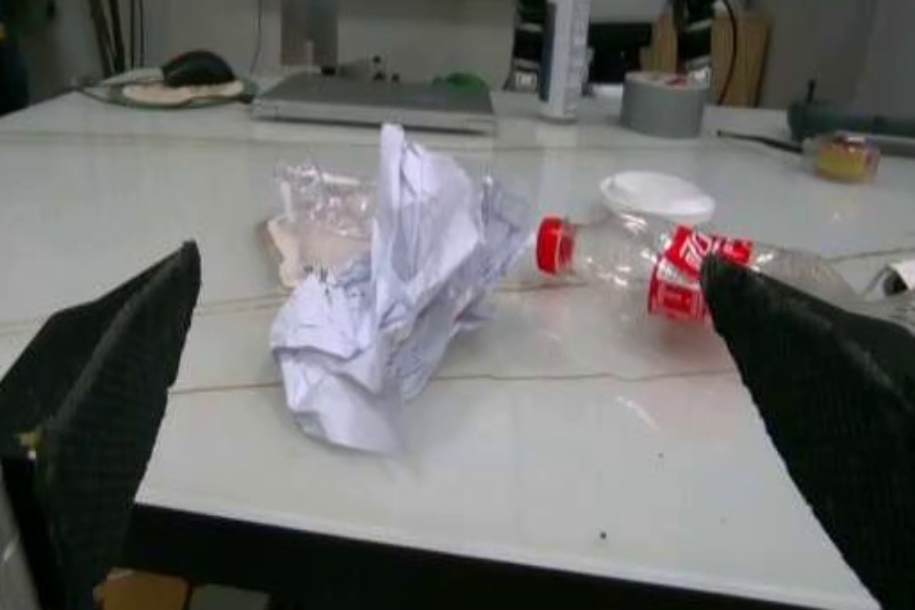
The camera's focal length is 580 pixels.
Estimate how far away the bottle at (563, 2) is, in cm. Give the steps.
Real size: about 5.4 cm
Edges: (548, 1), (591, 5)
Size in pixels = sqrt((591 - 548)^2 + (5 - 1)^2) = 43 px
Depth = focal length * real size / size in pixels = 580 * 5.4 / 43 = 72.8 cm
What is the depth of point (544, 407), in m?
0.311
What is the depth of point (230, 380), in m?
0.319
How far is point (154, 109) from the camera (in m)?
0.774
